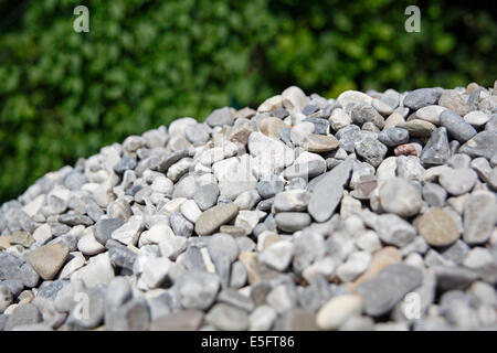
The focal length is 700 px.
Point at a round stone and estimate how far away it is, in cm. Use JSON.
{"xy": [215, 217], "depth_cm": 53.3}
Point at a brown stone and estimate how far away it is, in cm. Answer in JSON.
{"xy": [379, 264], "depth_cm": 46.6}
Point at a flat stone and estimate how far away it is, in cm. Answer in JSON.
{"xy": [389, 288], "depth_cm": 44.5}
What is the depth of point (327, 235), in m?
0.492
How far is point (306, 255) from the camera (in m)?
0.474
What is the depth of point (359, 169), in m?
0.544
